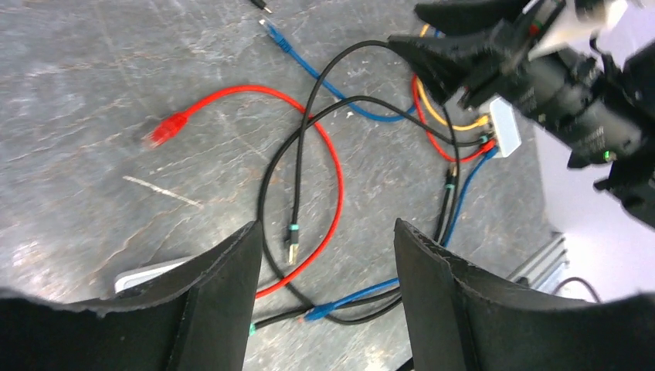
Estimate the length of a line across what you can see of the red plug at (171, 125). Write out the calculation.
Real size ≈ 3.7 cm
Opposite edges: (150, 139), (187, 116)
Size in pixels = √((187 − 150)² + (139 − 116)²) = 44 px
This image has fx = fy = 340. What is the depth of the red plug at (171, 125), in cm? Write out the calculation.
Distance = focal length × real size / size in pixels = 340 × 3.7 / 44 = 28.6 cm
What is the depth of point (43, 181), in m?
0.248
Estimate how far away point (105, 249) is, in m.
0.270
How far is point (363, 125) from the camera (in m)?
0.434
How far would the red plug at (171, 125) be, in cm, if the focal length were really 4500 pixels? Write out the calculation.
Distance = focal length × real size / size in pixels = 4500 × 3.7 / 44 = 378.4 cm
